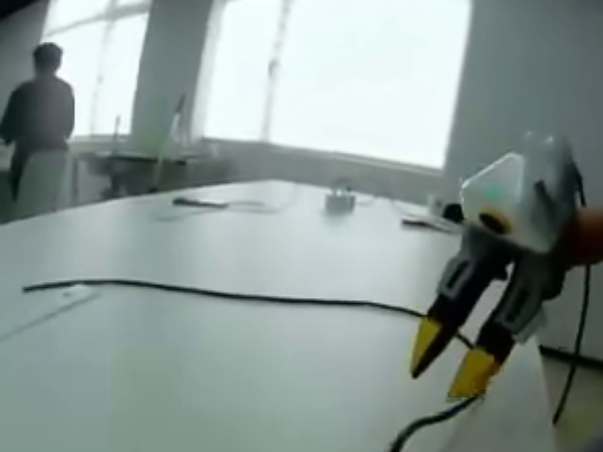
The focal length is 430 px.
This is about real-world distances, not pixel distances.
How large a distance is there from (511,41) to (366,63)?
0.85 meters

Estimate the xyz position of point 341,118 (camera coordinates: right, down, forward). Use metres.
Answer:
(0.226, -0.664, 2.550)

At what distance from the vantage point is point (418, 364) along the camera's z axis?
1.033 feet

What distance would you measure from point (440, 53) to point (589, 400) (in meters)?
2.09

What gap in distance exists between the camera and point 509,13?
2.03 meters

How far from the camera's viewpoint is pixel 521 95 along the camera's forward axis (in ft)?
6.78

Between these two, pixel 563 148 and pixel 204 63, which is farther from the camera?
pixel 204 63

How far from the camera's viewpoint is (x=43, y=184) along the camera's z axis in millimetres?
1614

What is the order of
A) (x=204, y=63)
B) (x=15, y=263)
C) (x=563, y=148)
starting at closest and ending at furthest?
(x=563, y=148)
(x=15, y=263)
(x=204, y=63)

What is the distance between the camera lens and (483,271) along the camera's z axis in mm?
314

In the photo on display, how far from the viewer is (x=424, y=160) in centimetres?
236.3

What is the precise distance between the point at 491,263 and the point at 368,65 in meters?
2.36

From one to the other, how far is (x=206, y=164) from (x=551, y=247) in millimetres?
2714

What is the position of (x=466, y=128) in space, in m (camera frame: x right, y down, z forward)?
(0.888, -0.578, 2.223)

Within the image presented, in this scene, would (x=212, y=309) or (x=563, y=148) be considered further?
(x=212, y=309)

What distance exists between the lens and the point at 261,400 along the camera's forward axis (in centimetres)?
34.5

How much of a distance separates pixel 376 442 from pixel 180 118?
9.254 feet

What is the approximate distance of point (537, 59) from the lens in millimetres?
1996

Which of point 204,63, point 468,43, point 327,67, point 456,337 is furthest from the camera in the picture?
point 204,63

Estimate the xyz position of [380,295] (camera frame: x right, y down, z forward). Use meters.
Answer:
(0.121, 0.107, 0.646)

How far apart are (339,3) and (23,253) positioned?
94.04 inches

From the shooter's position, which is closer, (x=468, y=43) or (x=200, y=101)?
(x=468, y=43)

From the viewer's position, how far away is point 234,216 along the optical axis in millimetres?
1147
